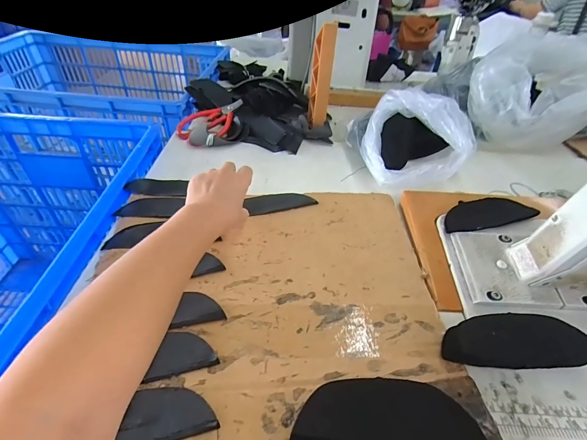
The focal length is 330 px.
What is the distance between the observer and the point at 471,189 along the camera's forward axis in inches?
22.50

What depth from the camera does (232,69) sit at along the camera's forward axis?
0.880 meters

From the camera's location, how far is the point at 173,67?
3.571ft

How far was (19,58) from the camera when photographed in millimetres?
1009

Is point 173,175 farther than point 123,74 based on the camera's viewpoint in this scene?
No

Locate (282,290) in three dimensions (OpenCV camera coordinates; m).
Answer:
(-0.012, 0.081, 0.378)

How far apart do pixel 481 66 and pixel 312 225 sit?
494 millimetres

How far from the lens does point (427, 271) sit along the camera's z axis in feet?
1.344

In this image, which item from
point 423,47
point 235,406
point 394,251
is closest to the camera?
point 235,406

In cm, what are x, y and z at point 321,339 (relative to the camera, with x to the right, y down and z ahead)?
(2.9, 12.4, 33.7)

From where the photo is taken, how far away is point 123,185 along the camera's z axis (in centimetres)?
49.1

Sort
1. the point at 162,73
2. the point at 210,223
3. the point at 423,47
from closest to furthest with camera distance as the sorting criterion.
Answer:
the point at 210,223 → the point at 162,73 → the point at 423,47

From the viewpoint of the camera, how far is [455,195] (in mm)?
493

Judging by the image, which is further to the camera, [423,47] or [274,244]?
[423,47]

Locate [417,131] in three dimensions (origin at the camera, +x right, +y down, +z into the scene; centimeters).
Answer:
(22.4, -15.9, 59.0)

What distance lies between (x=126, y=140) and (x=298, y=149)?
331 millimetres

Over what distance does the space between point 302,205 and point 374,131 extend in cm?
18.8

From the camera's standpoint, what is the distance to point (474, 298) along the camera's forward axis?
14.92 inches

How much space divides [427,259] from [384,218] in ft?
0.284

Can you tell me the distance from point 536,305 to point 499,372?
0.330 ft

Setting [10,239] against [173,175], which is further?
[10,239]

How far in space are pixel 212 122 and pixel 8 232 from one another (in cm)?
60.3

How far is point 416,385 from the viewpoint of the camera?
0.938ft
